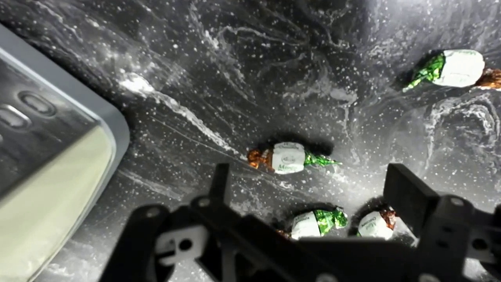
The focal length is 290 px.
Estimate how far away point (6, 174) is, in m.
0.119
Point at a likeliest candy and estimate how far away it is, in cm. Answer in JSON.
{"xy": [453, 69], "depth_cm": 16.2}
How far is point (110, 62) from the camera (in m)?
0.182
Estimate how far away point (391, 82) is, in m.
0.179
